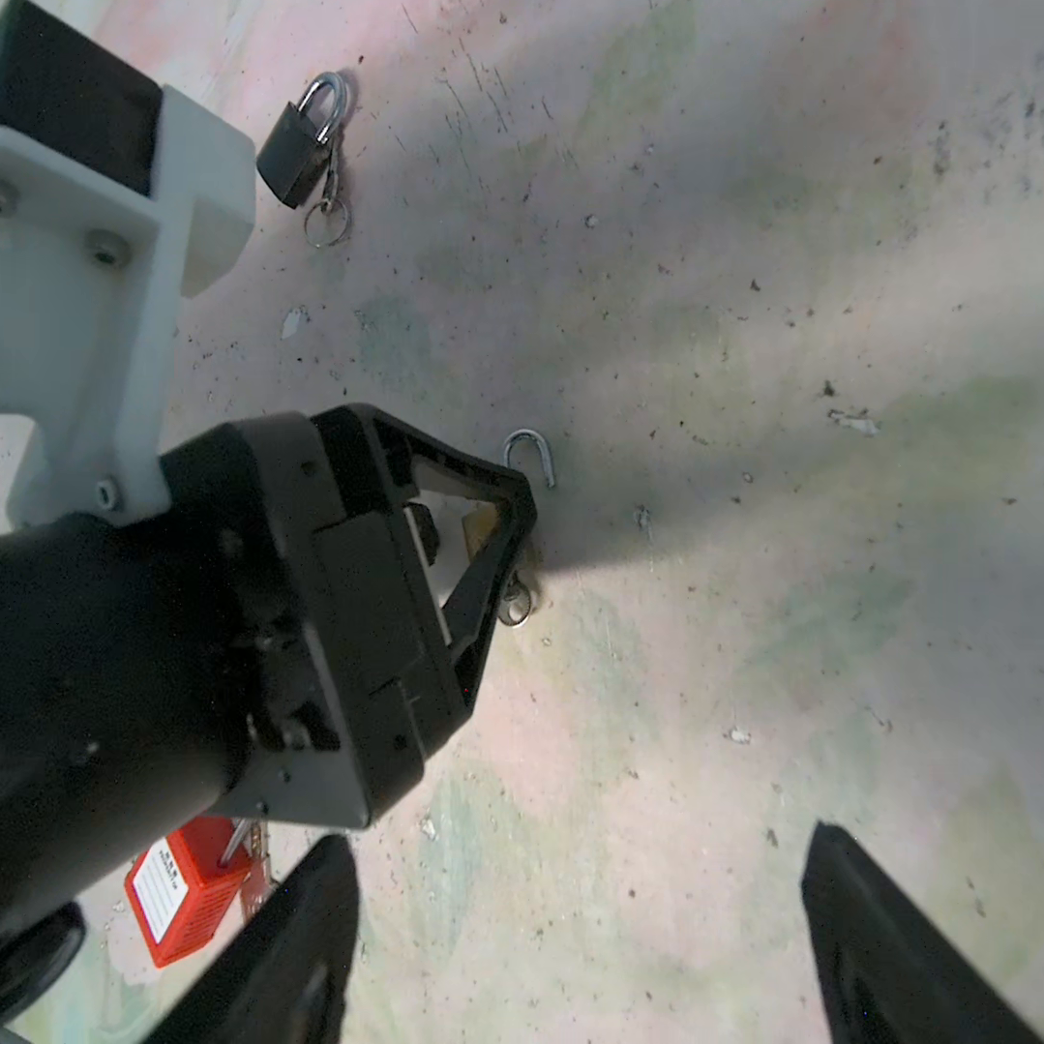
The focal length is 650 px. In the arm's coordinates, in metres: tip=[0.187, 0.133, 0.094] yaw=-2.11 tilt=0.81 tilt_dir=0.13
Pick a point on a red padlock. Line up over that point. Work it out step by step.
Red padlock: pixel (191, 899)
Going straight down, the gripper lands at: (748, 745)
Error right in the image ≈ -0.206 m
Error up in the image ≈ -0.070 m
Image right, in the arm's axes = (cos(yaw), sin(yaw)) = (cos(-2.11), sin(-2.11)) = (-0.513, -0.858)
Image up, in the arm's axes = (-sin(yaw), cos(yaw)) = (0.858, -0.513)
Move = error right × image right + error up × image up = -0.206 × (-0.513, -0.858) + (-0.070) × (0.858, -0.513) = (0.046, 0.213) m
Goal = tip + move = (0.187, 0.133) + (0.046, 0.213) = (0.233, 0.346) m
Length of the move = √(0.046² + 0.213²) = 0.218 m
Lined up already (within 0.02 m)? 0.218 ≥ 0.02, so no
